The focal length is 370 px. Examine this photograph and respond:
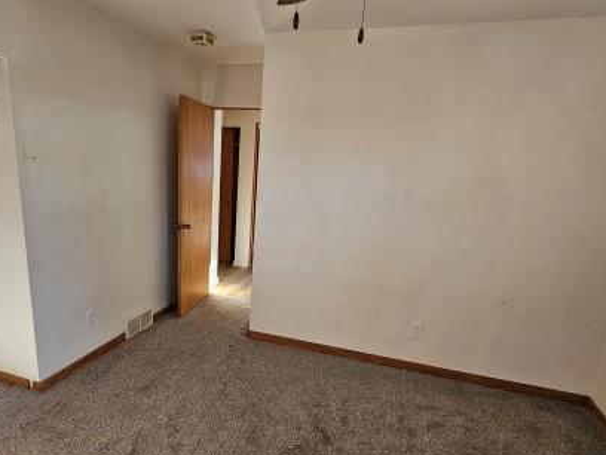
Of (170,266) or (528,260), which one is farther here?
(170,266)

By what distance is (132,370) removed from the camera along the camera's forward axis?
253cm

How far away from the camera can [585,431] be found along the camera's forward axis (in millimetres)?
2486

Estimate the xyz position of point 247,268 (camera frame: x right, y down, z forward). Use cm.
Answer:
(-91, 66, 571)

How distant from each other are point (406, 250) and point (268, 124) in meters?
1.44

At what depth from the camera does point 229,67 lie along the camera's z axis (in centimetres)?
397

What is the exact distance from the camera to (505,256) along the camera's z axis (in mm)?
2813

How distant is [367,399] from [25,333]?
230 cm

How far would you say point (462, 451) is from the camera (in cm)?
214

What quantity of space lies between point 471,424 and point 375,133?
2041mm

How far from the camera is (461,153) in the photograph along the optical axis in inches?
110

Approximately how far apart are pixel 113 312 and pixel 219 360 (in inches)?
37.5

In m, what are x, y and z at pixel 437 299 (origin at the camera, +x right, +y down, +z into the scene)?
(0.97, 0.56, 2.94)

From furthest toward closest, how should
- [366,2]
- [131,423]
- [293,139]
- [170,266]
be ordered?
[170,266] → [293,139] → [366,2] → [131,423]

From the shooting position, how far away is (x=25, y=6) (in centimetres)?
200

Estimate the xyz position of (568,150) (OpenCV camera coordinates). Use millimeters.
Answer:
(1632, -458, 2678)

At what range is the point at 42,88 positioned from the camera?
82.7 inches

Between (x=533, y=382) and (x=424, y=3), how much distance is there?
103 inches

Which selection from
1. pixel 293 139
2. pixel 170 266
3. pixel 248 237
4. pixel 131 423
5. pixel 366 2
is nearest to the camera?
pixel 131 423

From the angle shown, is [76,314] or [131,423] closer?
[131,423]

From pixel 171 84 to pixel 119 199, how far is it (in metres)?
1.26

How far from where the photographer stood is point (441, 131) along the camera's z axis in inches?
111
